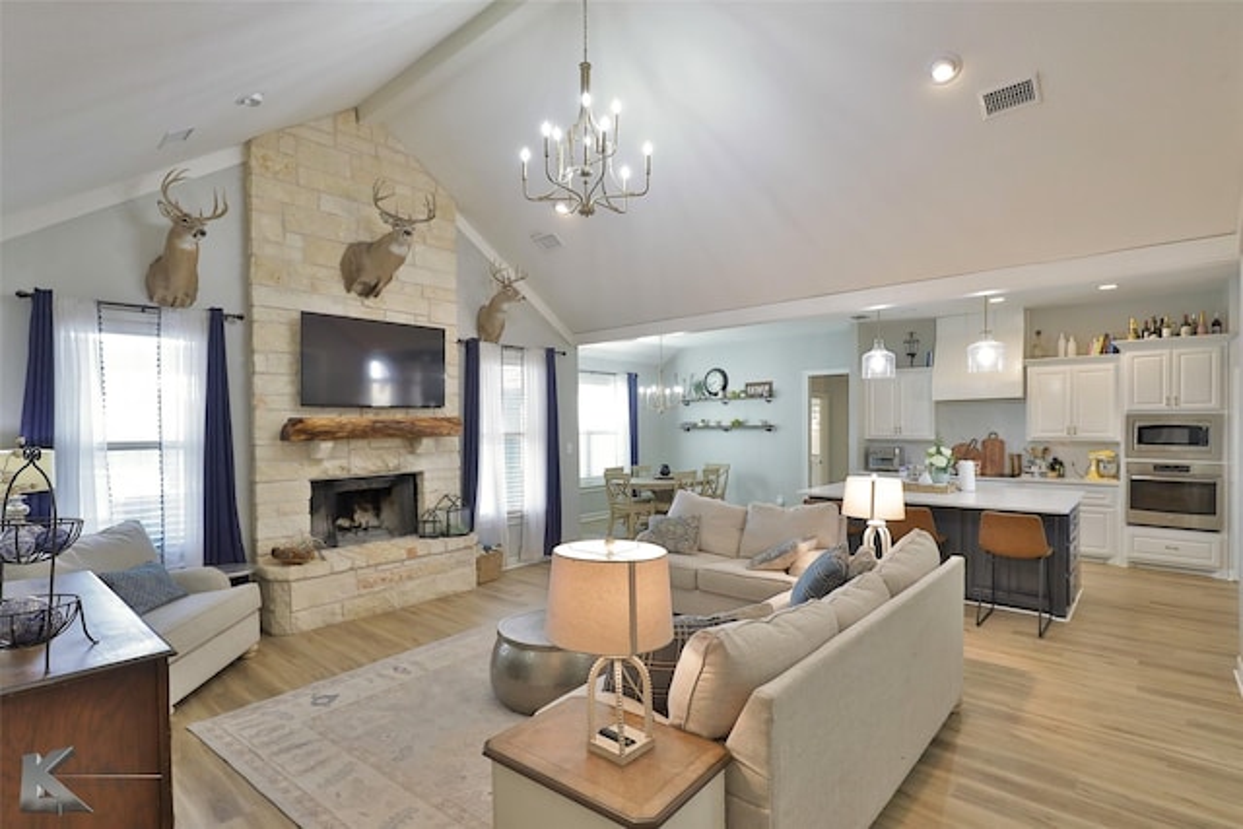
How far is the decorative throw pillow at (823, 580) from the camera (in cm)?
288.7
